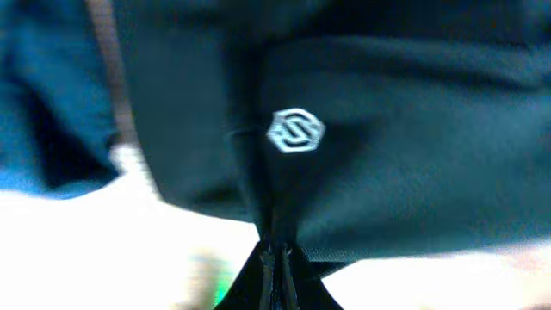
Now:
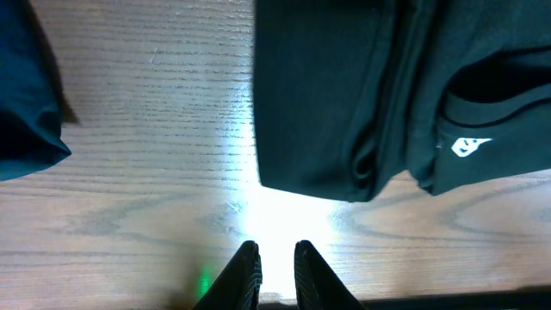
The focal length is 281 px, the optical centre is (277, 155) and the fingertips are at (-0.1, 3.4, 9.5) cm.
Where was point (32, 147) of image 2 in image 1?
[91, 168]
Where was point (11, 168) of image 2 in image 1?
[79, 187]
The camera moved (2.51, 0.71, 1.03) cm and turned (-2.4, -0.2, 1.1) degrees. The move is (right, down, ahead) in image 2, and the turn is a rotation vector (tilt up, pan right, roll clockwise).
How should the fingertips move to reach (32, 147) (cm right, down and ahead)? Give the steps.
Same point in image 1: (91, 168)
Lens distortion: small
With the camera's turn undone = (91, 168) rotated by (2.4, 0.2, -1.1) degrees = (93, 160)
Disparity in x = 93 - 32 = 61 px
Pixels from centre = 93 - 277 = -184 px
Depth = (focal length × move right - pixels from centre × move ahead) / disparity = (281 × 2.51 - (-184) × 1.03) / 61 = (705.31 - (-189.52)) / 61 = 894.83 / 61 = 14.7 cm
Right of the camera ≈ -13.1 cm
Down from the camera ≈ -0.4 cm
From the fingertips = (right, down, depth) - fingertips = (-13.1, -0.4, 14.7) - (-0.1, 3.4, 9.5) = (-13.0, -3.8, 5.2) cm
If I closed now, would that point be between the fingertips? no
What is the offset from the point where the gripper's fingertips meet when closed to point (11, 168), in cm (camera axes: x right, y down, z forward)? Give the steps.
Same point in image 1: (79, 187)
Lens distortion: small
With the camera's turn undone = (79, 187) rotated by (2.4, 0.2, -1.1) degrees = (82, 179)
Disparity in x = 82 - 11 = 71 px
Pixels from centre = 82 - 277 = -195 px
Depth = (focal length × move right - pixels from centre × move ahead) / disparity = (281 × 2.51 - (-195) × 1.03) / 71 = (705.31 - (-200.85)) / 71 = 906.16 / 71 = 12.8 cm
Right of the camera ≈ -12.3 cm
Down from the camera ≈ 0.6 cm
From the fingertips = (right, down, depth) - fingertips = (-12.3, 0.6, 12.8) - (-0.1, 3.4, 9.5) = (-12.2, -2.8, 3.3) cm
If I closed now, would that point be between the fingertips? no
